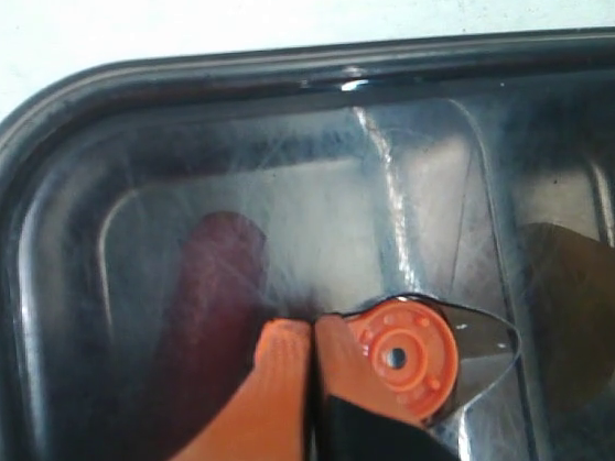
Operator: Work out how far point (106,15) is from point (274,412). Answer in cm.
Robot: about 12.3 centimetres
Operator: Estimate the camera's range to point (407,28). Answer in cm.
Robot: about 16.7 centimetres
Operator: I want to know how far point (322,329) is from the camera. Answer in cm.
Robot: about 11.0 centimetres
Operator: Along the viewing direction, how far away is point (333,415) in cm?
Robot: about 8.1 centimetres
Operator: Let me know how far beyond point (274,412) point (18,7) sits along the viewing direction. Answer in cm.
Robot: about 6.7 centimetres
